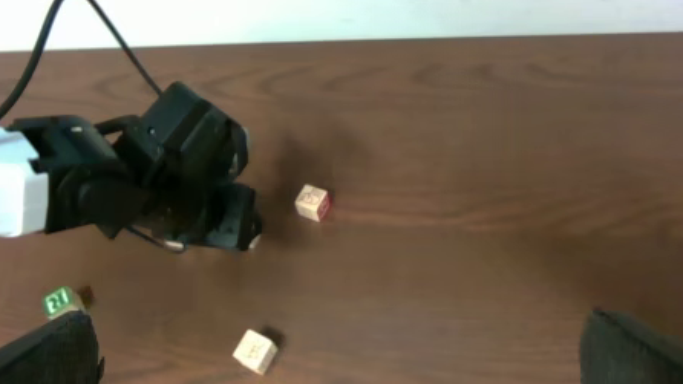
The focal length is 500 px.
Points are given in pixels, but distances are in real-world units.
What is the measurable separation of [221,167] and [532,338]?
13.99 inches

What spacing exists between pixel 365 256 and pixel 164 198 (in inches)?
10.07

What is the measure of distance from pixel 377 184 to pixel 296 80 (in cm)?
23.9

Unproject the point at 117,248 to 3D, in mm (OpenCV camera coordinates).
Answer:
(-288, 72, 633)

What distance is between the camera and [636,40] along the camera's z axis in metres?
0.731

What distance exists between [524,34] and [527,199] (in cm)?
32.3

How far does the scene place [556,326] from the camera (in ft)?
1.696

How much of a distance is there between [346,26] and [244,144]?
0.384 meters

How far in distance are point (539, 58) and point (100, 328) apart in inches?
27.29

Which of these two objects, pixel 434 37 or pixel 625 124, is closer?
pixel 625 124

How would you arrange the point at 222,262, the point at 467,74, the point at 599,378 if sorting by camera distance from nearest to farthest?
the point at 599,378 → the point at 222,262 → the point at 467,74

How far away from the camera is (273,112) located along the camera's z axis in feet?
2.409

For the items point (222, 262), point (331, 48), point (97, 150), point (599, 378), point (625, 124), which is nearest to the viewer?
point (599, 378)

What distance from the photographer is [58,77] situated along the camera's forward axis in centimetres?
84.6

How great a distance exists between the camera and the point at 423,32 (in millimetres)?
806

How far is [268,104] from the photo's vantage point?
2.447 feet

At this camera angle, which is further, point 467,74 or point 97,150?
point 467,74

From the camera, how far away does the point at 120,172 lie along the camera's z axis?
14.12 inches

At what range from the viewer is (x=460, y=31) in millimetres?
795

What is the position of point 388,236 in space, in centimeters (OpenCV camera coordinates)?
(5.5, 5.2, 59.8)

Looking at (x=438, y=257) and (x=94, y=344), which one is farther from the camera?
(x=438, y=257)

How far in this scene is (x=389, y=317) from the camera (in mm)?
543

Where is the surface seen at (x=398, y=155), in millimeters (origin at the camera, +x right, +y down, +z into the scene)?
(76, -50, 663)
